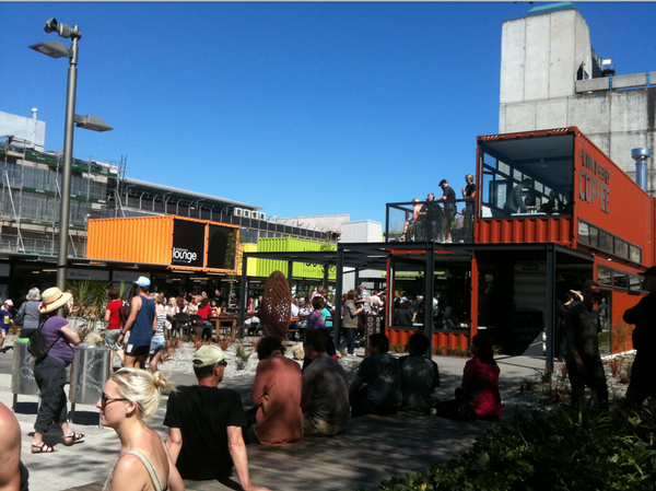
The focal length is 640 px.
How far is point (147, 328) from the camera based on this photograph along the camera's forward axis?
957 centimetres

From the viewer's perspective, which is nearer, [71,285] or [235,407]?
[235,407]

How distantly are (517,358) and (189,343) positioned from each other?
29.5ft

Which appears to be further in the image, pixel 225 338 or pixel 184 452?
pixel 225 338

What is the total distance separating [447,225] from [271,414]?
38.4 ft

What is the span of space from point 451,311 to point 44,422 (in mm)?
12752

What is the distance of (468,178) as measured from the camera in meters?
17.4

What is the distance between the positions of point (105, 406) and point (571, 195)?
14661 millimetres

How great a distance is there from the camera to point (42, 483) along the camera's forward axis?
520 cm

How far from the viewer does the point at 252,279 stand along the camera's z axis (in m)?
34.1

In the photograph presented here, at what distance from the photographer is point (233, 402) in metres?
4.67

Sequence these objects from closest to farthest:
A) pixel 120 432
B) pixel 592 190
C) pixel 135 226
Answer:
pixel 120 432
pixel 592 190
pixel 135 226

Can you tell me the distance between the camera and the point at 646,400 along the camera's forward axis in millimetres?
6555

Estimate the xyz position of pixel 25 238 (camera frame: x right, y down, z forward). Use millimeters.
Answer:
(-23153, -502, 48906)

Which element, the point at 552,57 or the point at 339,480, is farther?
the point at 552,57

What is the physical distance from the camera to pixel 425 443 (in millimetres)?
6805

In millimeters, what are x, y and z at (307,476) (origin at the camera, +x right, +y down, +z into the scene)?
(-169, 1924, 5324)

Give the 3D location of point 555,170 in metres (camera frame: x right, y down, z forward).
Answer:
(5.77, -1.91, 16.17)

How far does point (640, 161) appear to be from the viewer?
97.9ft

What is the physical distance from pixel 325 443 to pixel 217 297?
2410cm

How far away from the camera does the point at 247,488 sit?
4402 millimetres

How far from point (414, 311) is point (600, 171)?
270 inches

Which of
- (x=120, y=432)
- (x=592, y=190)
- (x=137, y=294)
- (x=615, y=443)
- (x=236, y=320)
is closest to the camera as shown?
(x=120, y=432)
